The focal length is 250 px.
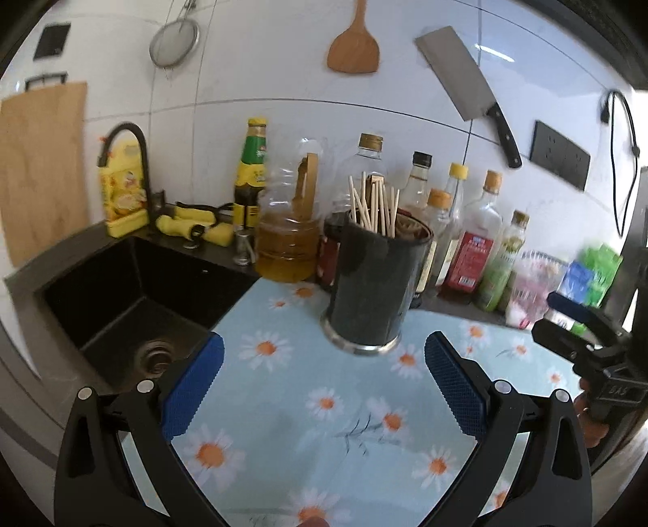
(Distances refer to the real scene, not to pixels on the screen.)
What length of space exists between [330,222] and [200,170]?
1.262 ft

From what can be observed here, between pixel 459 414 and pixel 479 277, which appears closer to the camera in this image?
pixel 459 414

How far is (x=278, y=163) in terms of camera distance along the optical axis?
474mm

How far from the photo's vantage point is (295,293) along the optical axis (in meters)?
0.41

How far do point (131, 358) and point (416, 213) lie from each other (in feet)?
2.13

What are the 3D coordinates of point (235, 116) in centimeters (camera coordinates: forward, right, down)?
(45.0, -18.9, -31.7)

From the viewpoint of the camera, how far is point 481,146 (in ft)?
1.15

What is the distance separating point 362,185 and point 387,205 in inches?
1.70

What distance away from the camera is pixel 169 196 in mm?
592

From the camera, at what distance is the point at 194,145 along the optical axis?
50.5 centimetres

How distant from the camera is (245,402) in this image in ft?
0.73

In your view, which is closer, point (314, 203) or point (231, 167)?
point (314, 203)

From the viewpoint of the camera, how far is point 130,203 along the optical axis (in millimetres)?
481

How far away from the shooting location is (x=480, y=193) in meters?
0.39

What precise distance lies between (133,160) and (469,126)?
75.0cm

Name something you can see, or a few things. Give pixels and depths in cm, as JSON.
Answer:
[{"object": "daisy-print mat", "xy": [324, 426], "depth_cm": 21.3}]

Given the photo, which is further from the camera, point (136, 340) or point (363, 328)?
point (136, 340)

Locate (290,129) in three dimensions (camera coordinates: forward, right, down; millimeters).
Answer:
(437, -64, -263)
